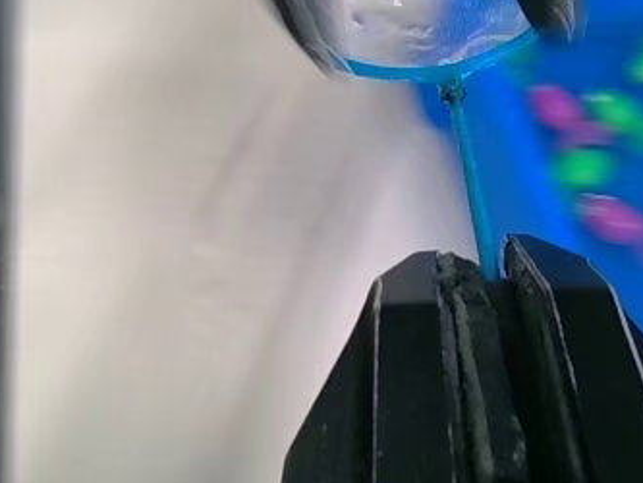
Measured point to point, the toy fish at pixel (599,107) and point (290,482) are eleven inches apart.
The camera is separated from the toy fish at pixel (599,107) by twelve inches.
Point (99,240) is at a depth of twelve inches.
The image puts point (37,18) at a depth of fourteen inches.
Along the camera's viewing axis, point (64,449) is eleven inches out.
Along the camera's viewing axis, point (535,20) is five inches out.
